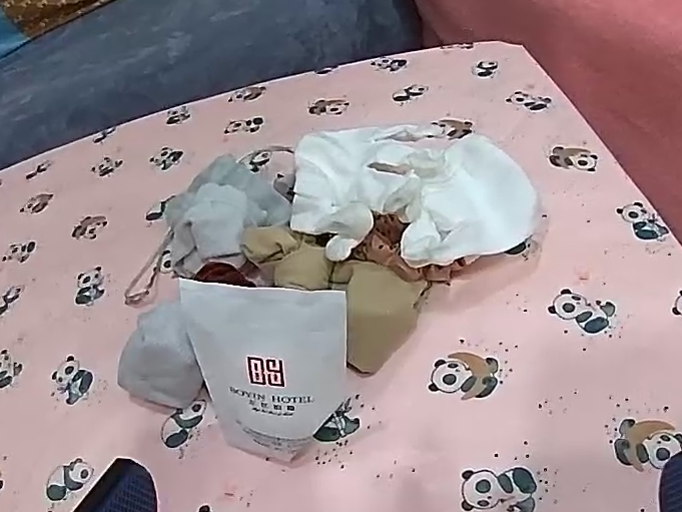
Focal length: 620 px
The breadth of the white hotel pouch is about 6.3 cm.
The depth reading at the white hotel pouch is 24.5 cm.
